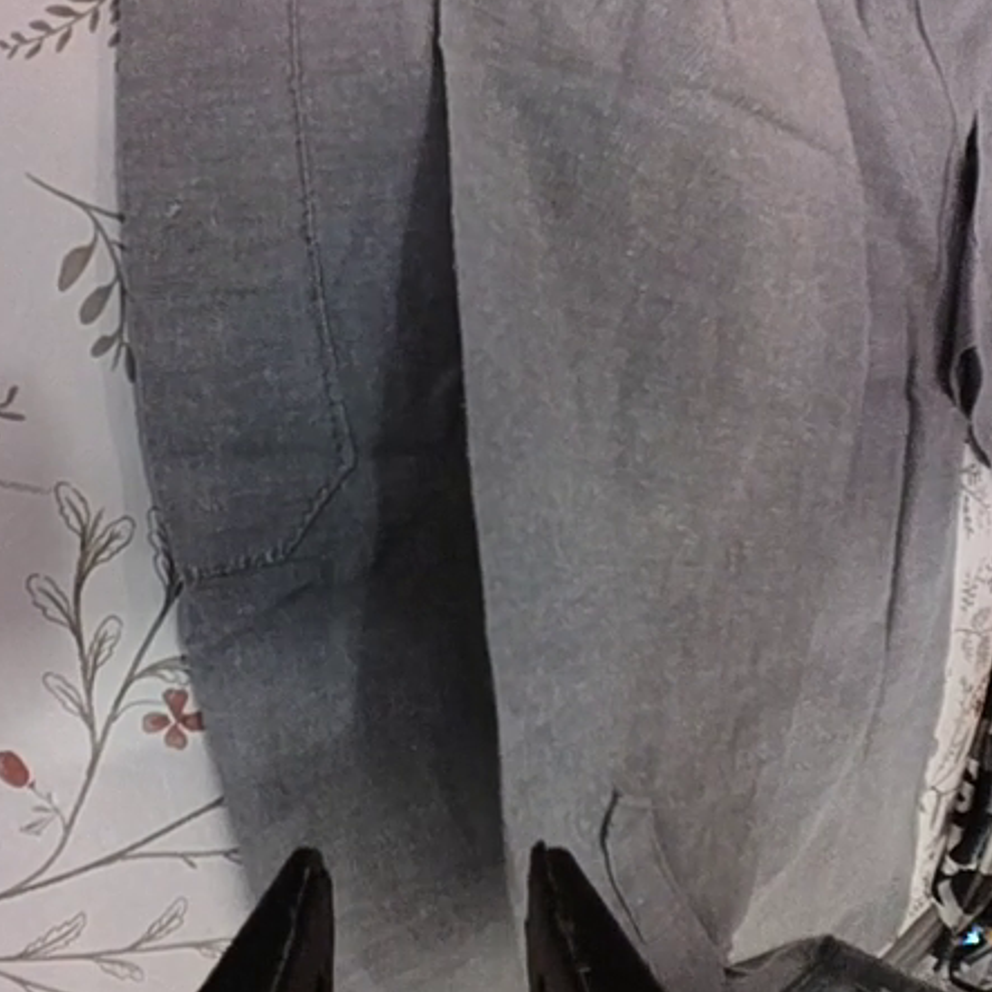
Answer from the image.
Operator: Find the gripper displacement, left-right and up-down in the camera view, that aligns it with the grey cloth at (744, 294). (in mm) Use a full sentence.
Robot: Centering the claw on the grey cloth at (744, 294) means moving it 86 millimetres right and 53 millimetres up.
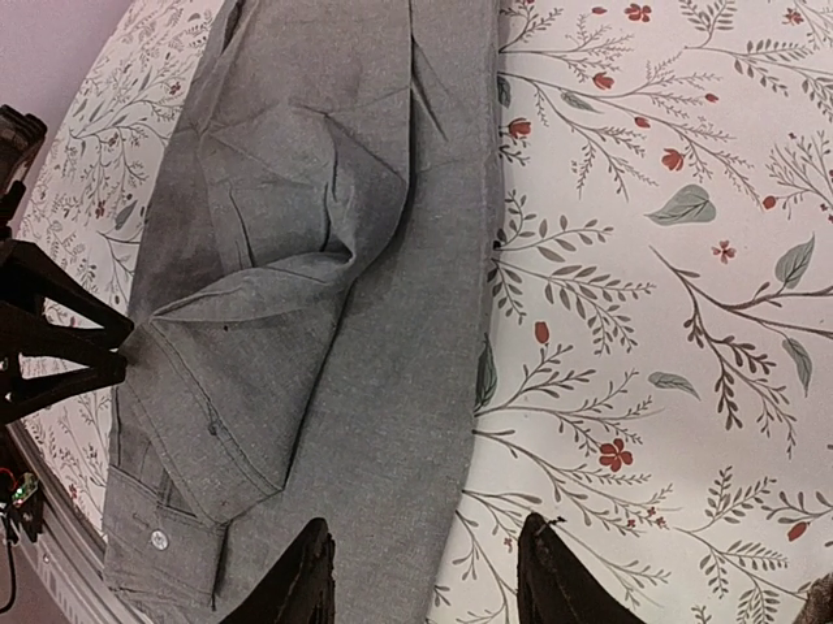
Operator: Find the gripper displacement, left-right and up-down in the camera view, that aligns it with the grey cloth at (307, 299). (in mm) Use a full sentence.
Robot: Centering the claw on the grey cloth means moving it 49 millimetres left and 10 millimetres up.
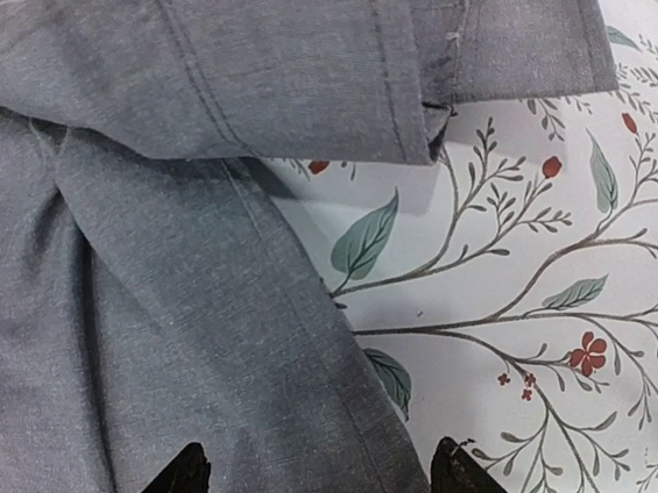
Operator: Find the gripper displacement, left-right and up-down in the camera view, that aligns it with the grey cloth at (85, 261). (in mm) Use a full sentence.
Robot: Centering the claw on the grey cloth at (85, 261) means moving it 89 millimetres left and 29 millimetres up.
